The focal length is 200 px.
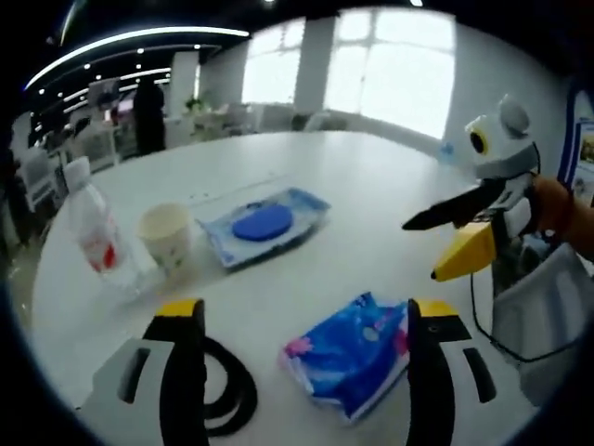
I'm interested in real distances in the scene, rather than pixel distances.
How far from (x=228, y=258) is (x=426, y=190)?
0.660m

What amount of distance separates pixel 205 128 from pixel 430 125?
10.524ft

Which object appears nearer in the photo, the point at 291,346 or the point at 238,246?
the point at 291,346

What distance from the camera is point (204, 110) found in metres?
2.562

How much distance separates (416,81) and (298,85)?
1.888 meters

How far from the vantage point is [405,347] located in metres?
0.161

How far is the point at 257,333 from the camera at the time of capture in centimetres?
17.3

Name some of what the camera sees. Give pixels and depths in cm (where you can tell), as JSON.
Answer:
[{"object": "clear plastic bottle", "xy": [93, 232]}, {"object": "paper cup", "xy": [167, 237], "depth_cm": 16.6}, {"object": "white worktop", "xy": [371, 195], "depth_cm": 49.2}, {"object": "blue tissue pack", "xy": [351, 353], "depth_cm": 14.2}, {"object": "coiled black cable", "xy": [227, 395]}, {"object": "blue-lidded wet-wipe pack", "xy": [264, 223], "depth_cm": 31.0}]

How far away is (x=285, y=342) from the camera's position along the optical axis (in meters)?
0.169

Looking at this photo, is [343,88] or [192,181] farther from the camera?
[343,88]

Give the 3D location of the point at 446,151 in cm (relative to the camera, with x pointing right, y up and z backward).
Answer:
(107.6, 50.0, -114.5)

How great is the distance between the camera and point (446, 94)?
140.5 cm

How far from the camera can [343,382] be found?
112mm

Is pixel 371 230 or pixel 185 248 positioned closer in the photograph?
pixel 185 248

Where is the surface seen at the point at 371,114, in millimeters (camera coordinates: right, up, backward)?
(862, 1327, -2184)

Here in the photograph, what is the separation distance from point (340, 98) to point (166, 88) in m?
4.822

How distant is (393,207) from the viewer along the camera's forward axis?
0.449 metres

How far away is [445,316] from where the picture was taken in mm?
71
